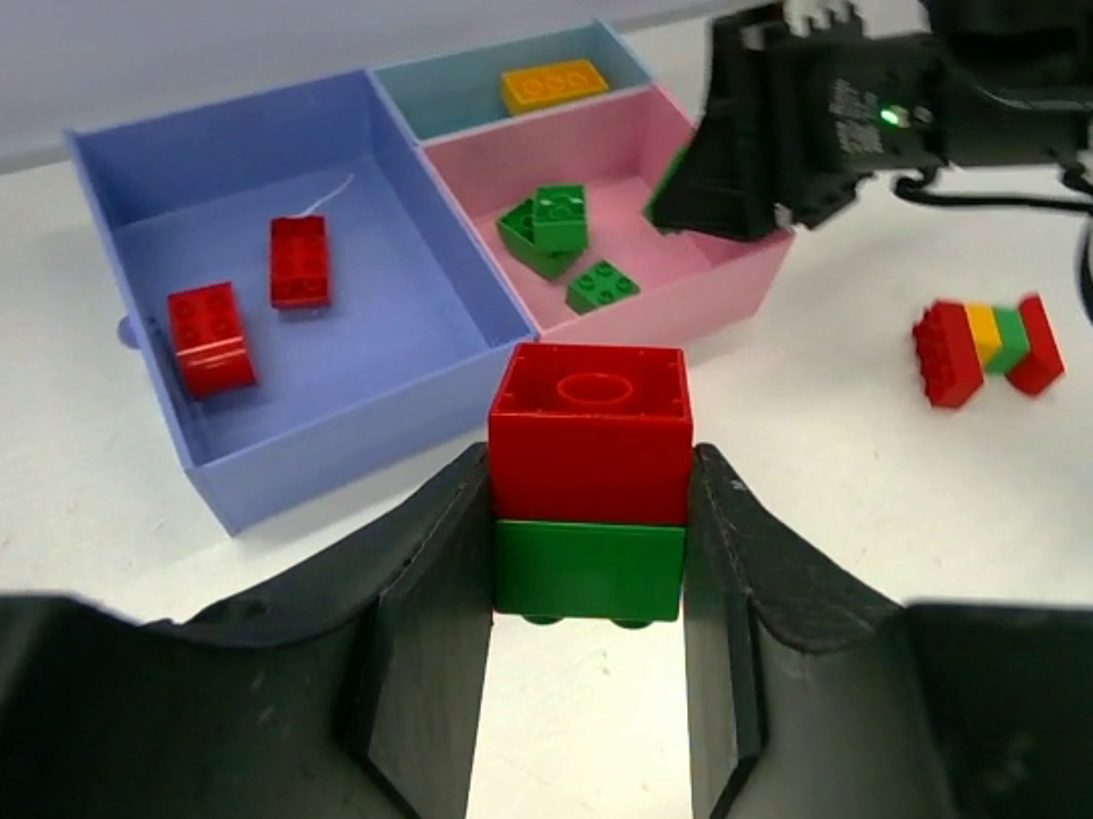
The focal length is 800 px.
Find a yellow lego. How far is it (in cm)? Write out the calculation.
Position in the image: (554, 84)
Endpoints: (502, 95), (599, 72)
Span in the image = √((599 − 502)² + (95 − 72)²) = 100 px
True span ≈ 6.8 cm
Depth = focal length × true span / span in the image = 800 × 6.8 / 100 = 54.4 cm
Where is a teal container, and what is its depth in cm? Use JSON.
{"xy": [461, 78], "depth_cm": 51.8}
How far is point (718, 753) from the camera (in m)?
0.080
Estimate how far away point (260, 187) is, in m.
0.503
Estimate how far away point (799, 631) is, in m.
0.067
